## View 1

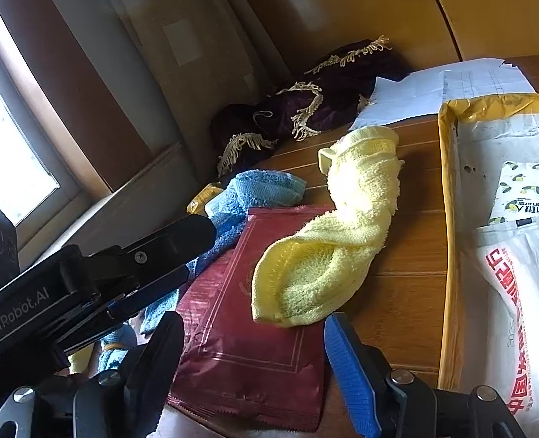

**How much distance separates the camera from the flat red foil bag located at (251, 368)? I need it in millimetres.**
152

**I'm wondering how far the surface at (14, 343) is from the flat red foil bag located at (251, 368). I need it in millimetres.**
119

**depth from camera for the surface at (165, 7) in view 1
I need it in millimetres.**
439

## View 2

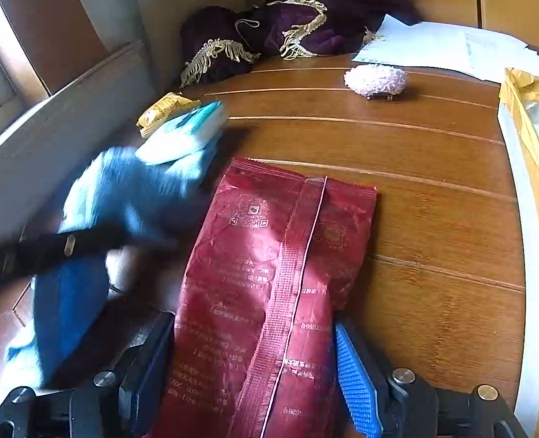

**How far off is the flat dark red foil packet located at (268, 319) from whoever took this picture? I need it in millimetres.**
104

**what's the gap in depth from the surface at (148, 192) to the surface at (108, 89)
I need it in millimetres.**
170

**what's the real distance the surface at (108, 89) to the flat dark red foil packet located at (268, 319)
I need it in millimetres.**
370

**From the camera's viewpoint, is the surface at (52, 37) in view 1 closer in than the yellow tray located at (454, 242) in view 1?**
No

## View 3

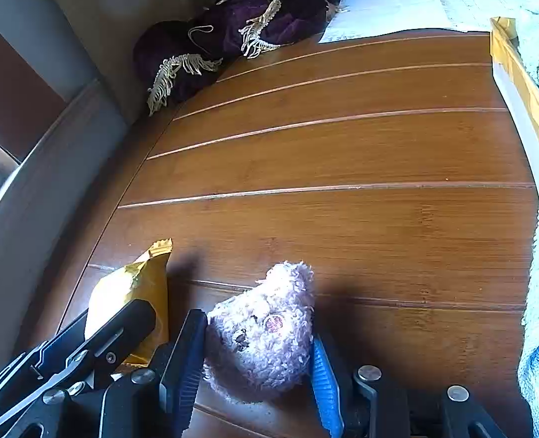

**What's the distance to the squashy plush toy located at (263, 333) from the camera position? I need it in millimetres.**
96

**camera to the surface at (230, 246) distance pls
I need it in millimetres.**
174

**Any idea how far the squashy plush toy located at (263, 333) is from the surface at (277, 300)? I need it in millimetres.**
13

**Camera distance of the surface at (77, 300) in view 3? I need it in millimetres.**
214

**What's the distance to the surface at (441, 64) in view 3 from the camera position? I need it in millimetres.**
193

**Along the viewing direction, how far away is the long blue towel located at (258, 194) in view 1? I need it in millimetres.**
289

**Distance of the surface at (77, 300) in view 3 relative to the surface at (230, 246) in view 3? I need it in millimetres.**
151

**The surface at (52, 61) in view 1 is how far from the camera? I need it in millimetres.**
345

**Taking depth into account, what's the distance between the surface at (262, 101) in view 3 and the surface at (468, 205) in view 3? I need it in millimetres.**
195

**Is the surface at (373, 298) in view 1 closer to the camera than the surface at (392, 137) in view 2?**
Yes

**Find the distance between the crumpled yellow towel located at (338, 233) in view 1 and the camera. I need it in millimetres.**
202

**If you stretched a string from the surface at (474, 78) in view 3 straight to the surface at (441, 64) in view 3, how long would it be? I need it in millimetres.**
35

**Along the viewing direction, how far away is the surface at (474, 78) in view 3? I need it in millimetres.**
169

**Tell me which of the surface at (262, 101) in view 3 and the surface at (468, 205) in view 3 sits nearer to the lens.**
surface at (468, 205) in view 3

